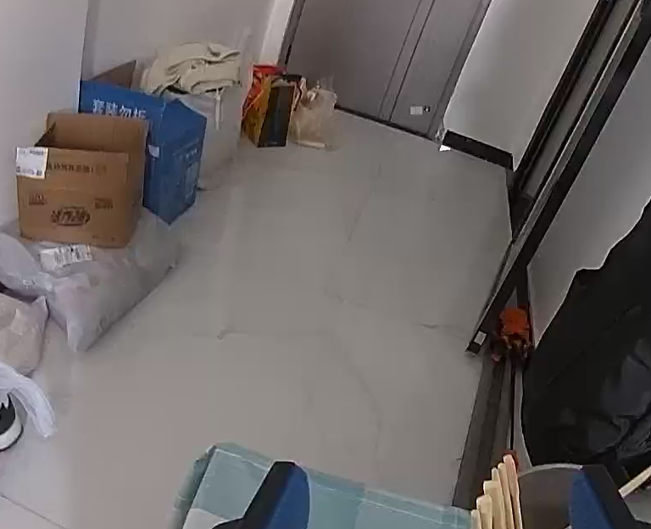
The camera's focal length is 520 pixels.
1. Which sits in front relative to the camera, pixel x=142, y=332 or pixel x=413, y=325? Tell me briefly.
Pixel x=142, y=332, it seems.
2. Which sits in front relative to the camera, pixel x=481, y=153 or pixel x=537, y=234? Tell me briefly.
Pixel x=537, y=234, it seems.
3. Which sits in front relative to the camera, pixel x=45, y=477 or pixel x=359, y=119? Tell me briefly.
Pixel x=45, y=477, it seems.
